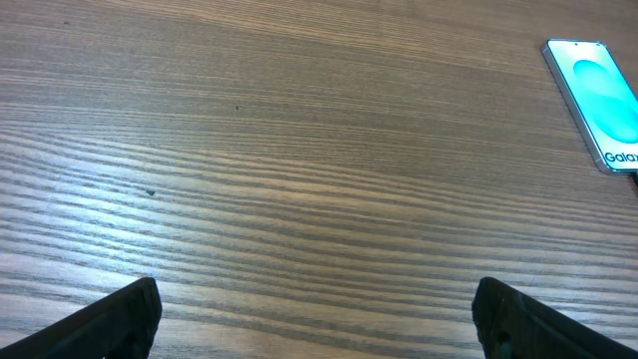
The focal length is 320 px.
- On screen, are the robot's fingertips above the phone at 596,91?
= no
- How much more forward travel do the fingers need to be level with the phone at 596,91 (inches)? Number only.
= 9.1
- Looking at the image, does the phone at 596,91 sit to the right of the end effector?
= yes
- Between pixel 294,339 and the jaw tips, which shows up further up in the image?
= the jaw tips
